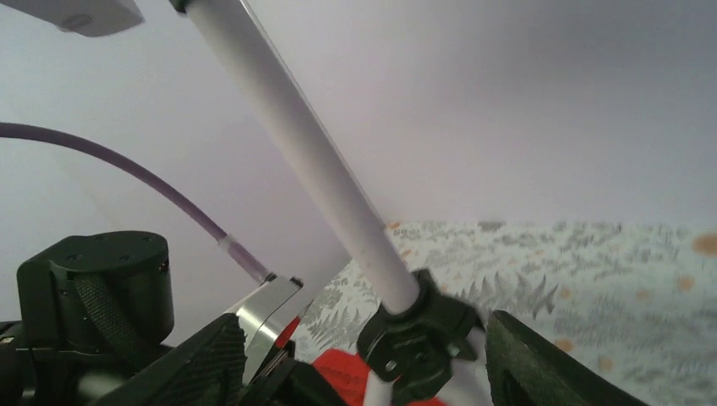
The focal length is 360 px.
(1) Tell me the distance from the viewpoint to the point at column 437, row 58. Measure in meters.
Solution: Approx. 0.541 m
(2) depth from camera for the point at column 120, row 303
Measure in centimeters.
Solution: Approx. 19.8 cm
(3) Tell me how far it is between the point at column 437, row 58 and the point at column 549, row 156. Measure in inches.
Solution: Approx. 8.5 in
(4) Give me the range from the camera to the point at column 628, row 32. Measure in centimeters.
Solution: Approx. 37.0 cm
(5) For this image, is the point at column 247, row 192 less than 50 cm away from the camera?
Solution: No
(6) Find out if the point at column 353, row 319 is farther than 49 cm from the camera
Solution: Yes
